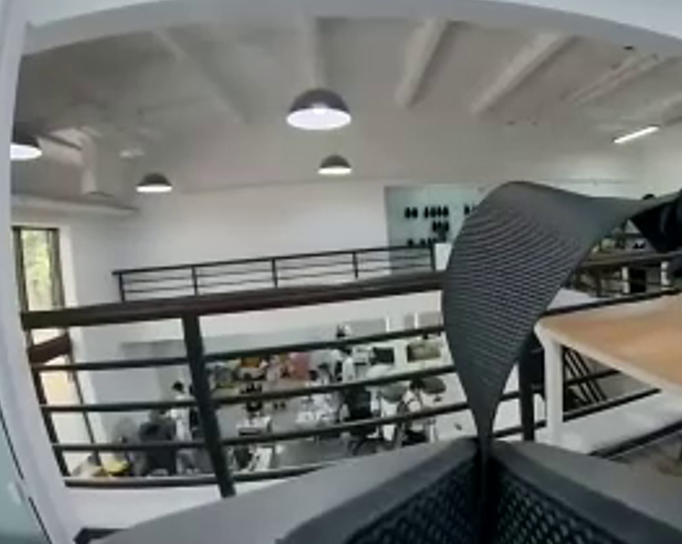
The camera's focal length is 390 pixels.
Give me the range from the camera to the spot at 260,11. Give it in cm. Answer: Approx. 148.6 cm.
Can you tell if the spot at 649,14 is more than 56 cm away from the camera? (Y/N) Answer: Y.
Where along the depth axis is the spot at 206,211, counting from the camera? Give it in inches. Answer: Approx. 242.4 in.
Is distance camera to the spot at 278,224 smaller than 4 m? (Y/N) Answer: N.
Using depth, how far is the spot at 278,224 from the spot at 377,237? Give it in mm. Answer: Approx. 1554 mm.
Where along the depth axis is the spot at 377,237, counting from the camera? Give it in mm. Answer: Approx. 6405 mm.
